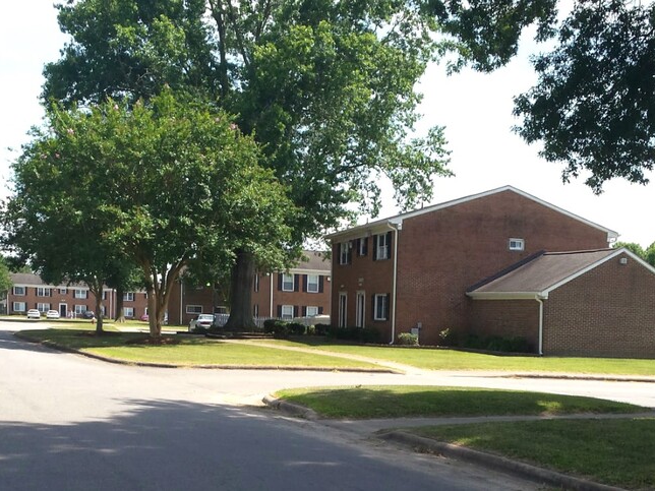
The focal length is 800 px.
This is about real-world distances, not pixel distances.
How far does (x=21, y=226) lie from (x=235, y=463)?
35.3 metres

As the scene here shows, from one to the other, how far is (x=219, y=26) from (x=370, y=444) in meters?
34.5

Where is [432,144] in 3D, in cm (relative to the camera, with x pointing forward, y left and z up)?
(4184, -551, 527)

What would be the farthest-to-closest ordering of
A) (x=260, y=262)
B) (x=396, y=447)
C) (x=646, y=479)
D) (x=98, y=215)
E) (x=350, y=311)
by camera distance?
(x=350, y=311), (x=260, y=262), (x=98, y=215), (x=396, y=447), (x=646, y=479)

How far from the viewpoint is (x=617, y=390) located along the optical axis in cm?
2166

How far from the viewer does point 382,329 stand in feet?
133

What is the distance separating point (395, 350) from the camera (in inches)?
1396

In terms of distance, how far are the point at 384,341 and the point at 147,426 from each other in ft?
96.4

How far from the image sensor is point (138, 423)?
11816mm

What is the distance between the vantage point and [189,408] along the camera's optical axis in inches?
565

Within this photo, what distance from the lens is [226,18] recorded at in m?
42.4

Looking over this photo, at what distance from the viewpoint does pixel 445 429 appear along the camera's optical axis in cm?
1183

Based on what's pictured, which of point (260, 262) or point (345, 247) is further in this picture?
point (345, 247)

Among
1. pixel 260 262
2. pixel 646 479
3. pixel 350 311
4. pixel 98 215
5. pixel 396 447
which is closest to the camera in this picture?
pixel 646 479

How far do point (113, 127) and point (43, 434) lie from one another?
22105 mm

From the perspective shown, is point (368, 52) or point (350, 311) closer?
point (368, 52)

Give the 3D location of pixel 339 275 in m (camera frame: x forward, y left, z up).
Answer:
(47.56, -0.70, -1.81)

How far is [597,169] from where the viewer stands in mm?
14189

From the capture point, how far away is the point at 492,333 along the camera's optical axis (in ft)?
126

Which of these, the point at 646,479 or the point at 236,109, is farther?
the point at 236,109

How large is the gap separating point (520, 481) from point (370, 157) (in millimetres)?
31856

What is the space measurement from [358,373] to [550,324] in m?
13.4

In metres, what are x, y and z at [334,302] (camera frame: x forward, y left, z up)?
(48.12, -0.40, -3.43)
